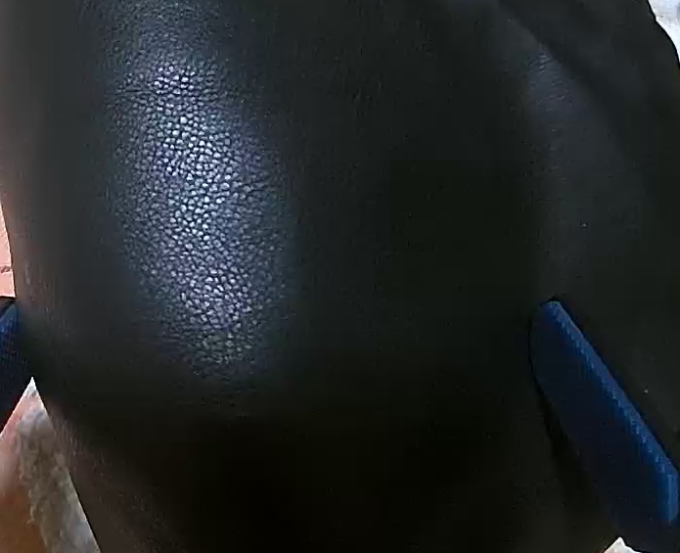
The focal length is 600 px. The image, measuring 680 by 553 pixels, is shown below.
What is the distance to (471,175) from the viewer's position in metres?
0.106

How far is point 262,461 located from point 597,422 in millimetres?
52

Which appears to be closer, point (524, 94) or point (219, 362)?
point (219, 362)

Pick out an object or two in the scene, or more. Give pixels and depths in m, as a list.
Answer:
- black leather jacket [280, 65]: 0.088 m

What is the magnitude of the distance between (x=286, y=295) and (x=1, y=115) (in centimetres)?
6.0

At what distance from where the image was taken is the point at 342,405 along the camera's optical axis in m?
0.090

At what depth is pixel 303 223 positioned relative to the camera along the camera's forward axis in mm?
88

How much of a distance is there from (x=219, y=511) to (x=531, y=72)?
104 millimetres

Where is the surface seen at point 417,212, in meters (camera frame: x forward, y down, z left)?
(0.099, -0.010, -0.013)

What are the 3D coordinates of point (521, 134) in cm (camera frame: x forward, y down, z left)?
(11.5, -2.7, -3.7)

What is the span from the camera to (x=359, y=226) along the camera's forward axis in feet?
0.304

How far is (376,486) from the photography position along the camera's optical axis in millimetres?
94

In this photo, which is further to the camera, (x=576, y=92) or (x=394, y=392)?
(x=576, y=92)

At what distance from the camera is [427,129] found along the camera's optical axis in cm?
10.2

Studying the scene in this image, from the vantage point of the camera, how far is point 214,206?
83 millimetres

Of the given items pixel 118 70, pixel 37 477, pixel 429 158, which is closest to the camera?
pixel 118 70

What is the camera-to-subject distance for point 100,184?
0.082 meters
